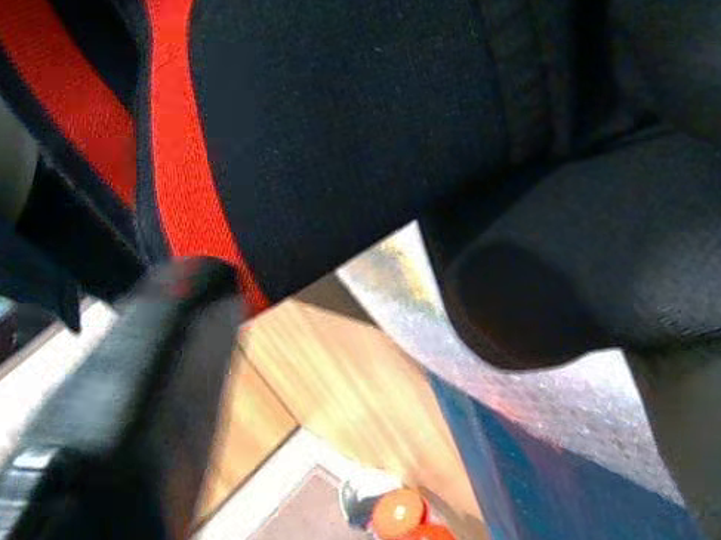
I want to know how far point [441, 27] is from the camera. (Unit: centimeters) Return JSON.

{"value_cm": 8.2}

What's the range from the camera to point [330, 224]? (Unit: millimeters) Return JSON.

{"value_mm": 98}

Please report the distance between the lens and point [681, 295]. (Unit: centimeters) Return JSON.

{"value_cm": 7.8}

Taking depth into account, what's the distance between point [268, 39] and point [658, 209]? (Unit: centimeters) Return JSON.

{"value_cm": 6.0}

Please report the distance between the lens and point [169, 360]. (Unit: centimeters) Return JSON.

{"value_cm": 6.7}

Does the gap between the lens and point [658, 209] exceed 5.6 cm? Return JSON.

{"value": true}

